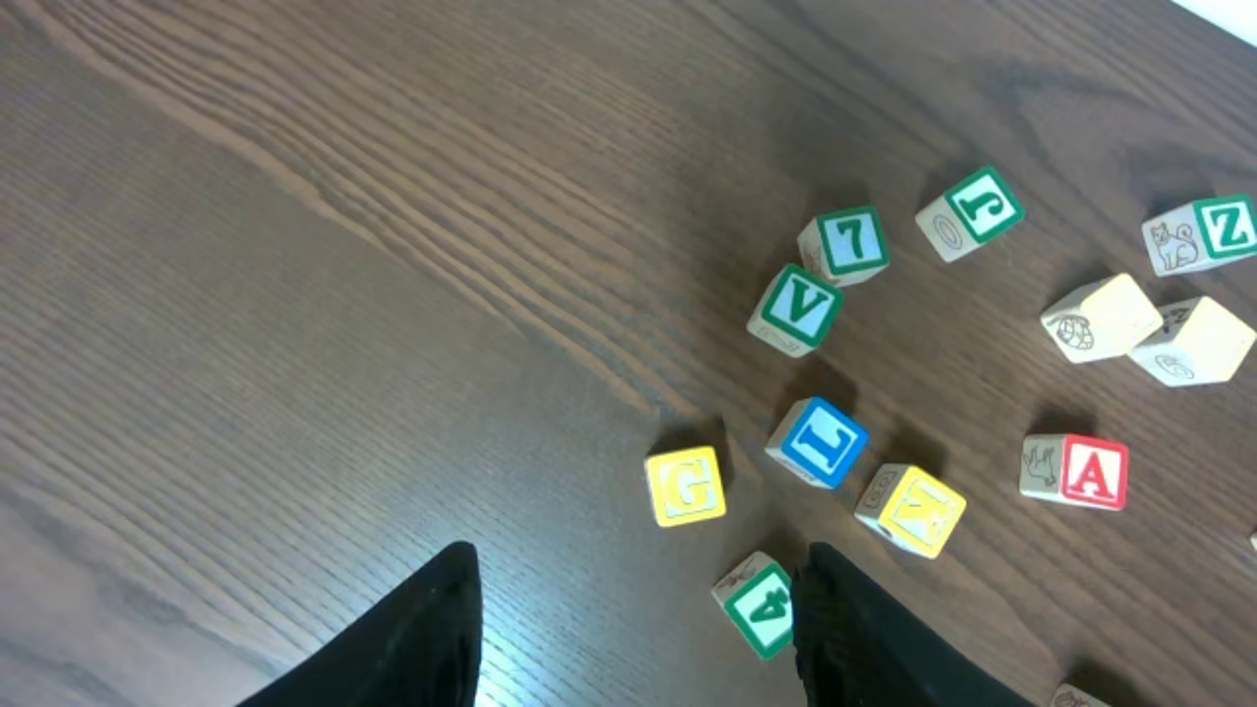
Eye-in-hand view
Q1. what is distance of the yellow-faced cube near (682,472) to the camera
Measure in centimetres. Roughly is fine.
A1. Roughly 28 cm

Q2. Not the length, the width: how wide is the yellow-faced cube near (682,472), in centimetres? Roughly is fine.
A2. Roughly 3 cm

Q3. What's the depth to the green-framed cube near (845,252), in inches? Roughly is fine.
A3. Roughly 12 in

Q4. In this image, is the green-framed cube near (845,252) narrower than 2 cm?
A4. No

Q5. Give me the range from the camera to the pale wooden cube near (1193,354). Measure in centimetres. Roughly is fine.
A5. Roughly 29 cm

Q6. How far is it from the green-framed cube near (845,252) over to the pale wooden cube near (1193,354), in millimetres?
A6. Roughly 168 mm

